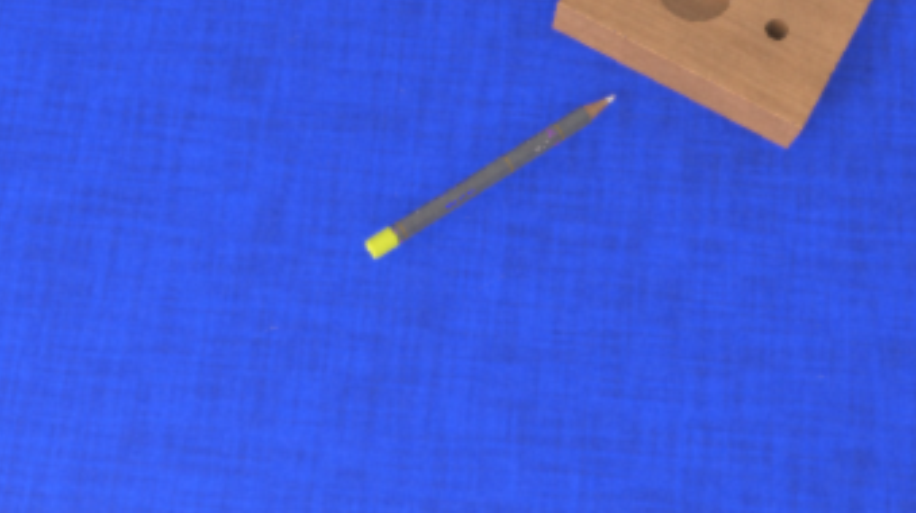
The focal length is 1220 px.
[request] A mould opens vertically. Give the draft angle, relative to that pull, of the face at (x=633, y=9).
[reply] Roughly 90°
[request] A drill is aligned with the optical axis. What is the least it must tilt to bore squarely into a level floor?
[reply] Roughly 16°
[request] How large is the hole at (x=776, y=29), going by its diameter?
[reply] Roughly 1 centimeter
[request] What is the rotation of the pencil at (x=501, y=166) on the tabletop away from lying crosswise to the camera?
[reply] Roughly 34°
